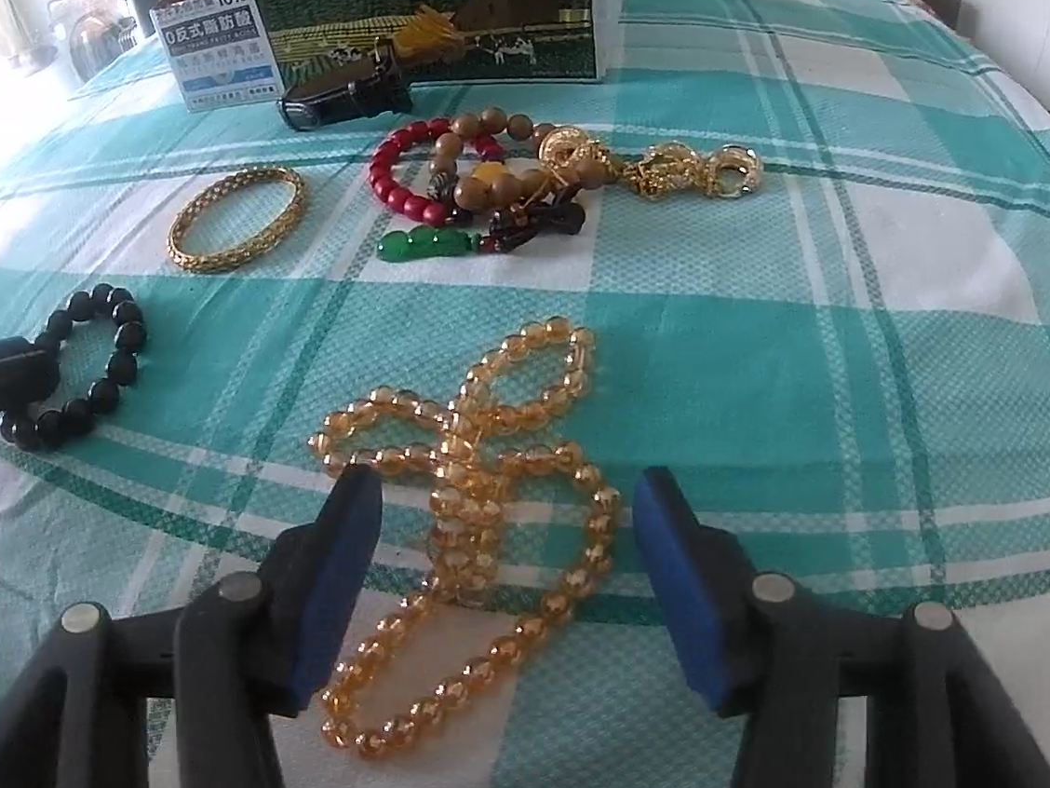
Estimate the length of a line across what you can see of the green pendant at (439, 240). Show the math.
Physical size ≈ 3.5 cm
Edge pixels: (377, 247), (477, 236)
Size in pixels = √((477 − 377)² + (247 − 236)²) = 101 px
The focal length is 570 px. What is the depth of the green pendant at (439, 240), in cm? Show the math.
Distance from the camera = focal length × physical size / size in pixels = 570 × 3.5 / 101 = 19.8 cm
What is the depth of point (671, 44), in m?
0.31
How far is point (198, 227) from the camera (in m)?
0.23
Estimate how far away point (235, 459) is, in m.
0.15
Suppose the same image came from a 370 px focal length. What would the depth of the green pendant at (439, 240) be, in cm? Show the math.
Distance from the camera = focal length × physical size / size in pixels = 370 × 3.5 / 101 = 12.8 cm
